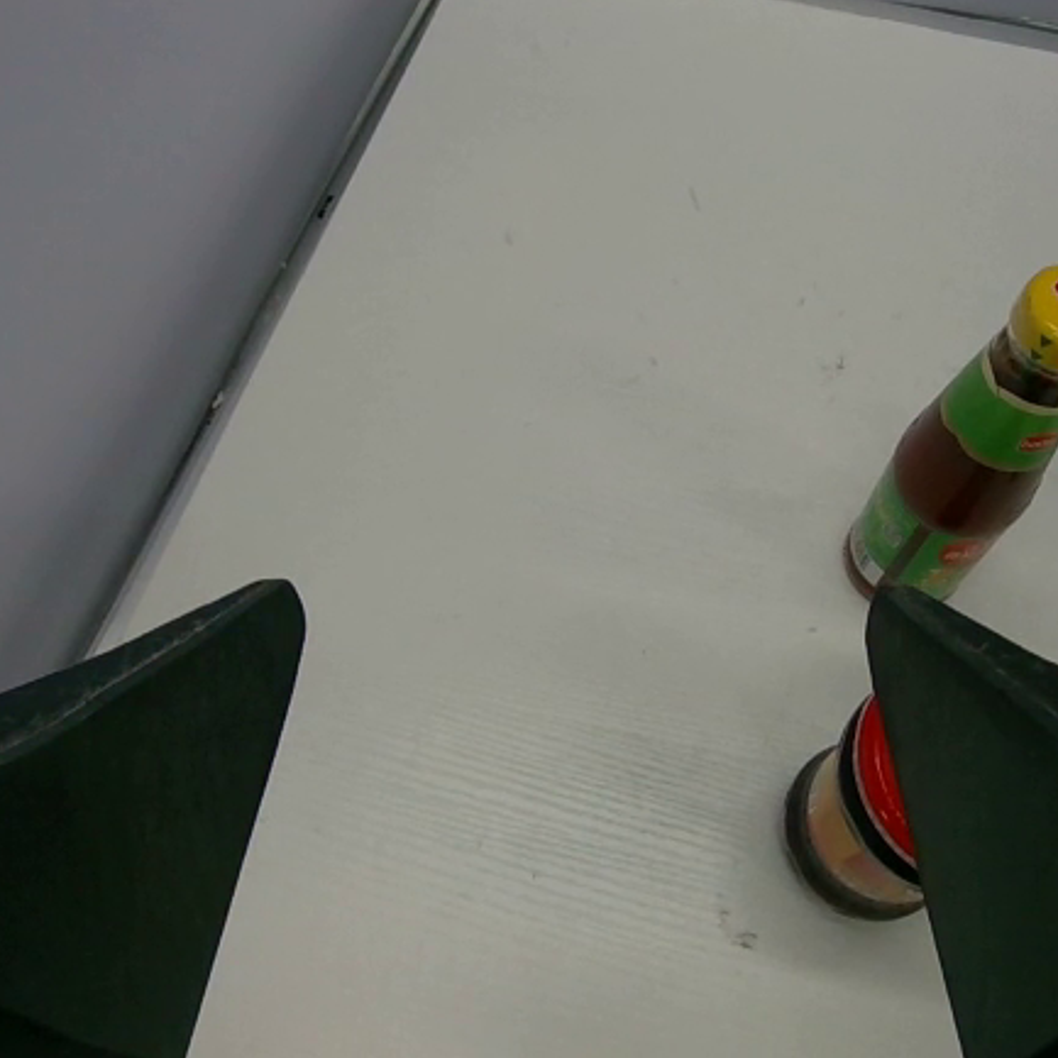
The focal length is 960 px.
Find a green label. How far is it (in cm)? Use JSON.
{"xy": [1007, 433], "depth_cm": 29.7}
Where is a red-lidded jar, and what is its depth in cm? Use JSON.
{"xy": [844, 817], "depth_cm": 28.4}
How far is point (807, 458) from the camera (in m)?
0.460
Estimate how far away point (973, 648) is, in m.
0.112
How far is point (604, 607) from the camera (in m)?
0.422
